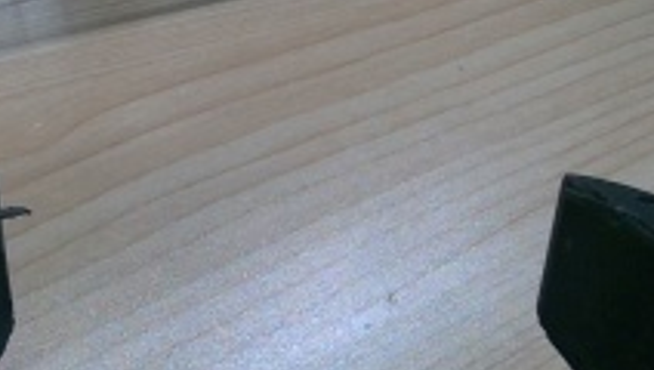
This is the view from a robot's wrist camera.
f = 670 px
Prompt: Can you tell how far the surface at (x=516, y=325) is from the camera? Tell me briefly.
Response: That's 15.4 centimeters.

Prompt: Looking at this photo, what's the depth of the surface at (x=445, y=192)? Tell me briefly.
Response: The depth is 17.4 centimeters.

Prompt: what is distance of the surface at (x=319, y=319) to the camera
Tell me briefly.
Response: The depth is 14.3 centimeters.

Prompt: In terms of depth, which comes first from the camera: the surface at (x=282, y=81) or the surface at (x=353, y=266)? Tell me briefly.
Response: That's the surface at (x=353, y=266).

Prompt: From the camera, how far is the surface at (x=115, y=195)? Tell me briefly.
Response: 15.0 centimeters, roughly.

